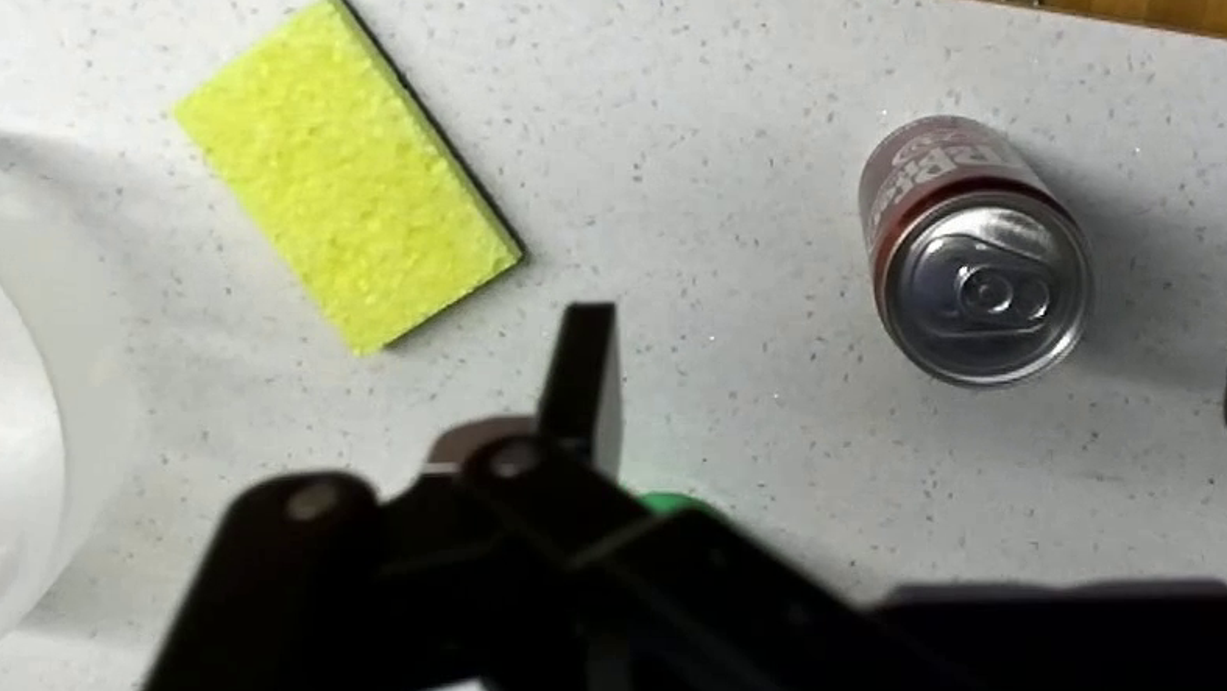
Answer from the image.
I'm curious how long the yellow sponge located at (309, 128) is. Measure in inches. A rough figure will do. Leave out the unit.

4

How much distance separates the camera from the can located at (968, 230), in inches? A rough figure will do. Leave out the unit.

11

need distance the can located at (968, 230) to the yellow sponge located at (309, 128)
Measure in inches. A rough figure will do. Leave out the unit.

9

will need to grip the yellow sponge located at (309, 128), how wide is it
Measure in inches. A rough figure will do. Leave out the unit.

3

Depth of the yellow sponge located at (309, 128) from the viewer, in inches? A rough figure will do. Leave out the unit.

15

